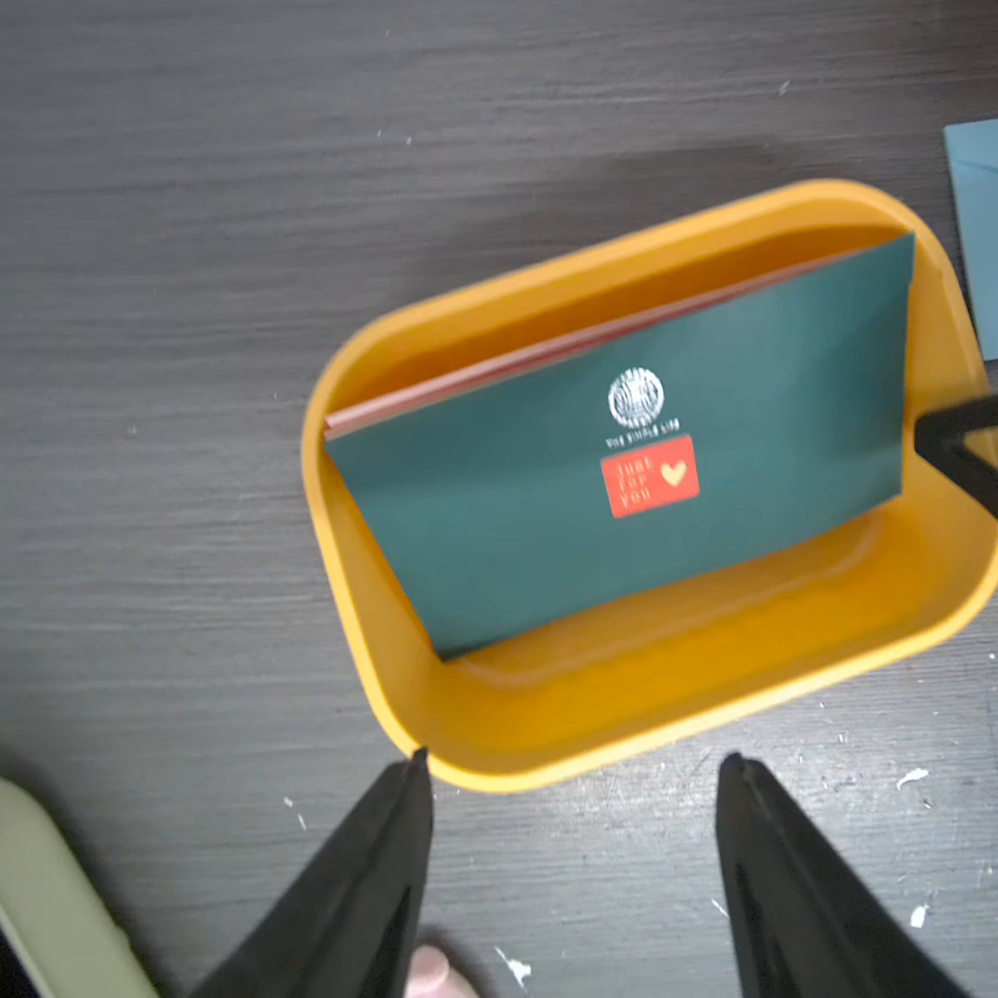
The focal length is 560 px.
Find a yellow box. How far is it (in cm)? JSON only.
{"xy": [684, 656], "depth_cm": 23.1}
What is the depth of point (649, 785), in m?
0.26
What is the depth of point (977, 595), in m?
0.20
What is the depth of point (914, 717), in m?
0.26
